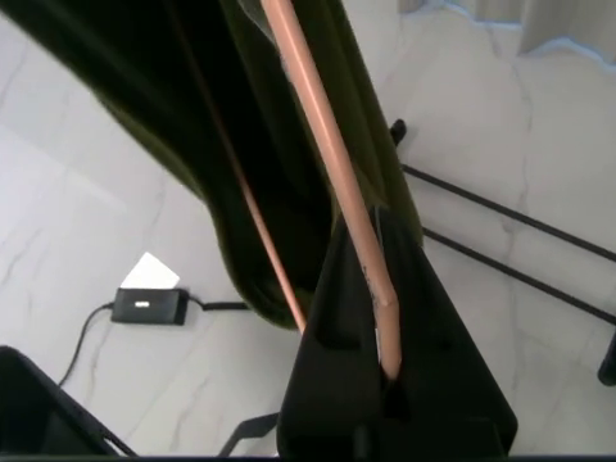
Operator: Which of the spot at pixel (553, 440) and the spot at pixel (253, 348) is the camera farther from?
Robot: spot at pixel (253, 348)
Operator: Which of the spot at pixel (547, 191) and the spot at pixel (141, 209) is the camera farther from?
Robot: spot at pixel (141, 209)
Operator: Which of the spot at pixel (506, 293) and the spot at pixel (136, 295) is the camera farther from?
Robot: spot at pixel (136, 295)
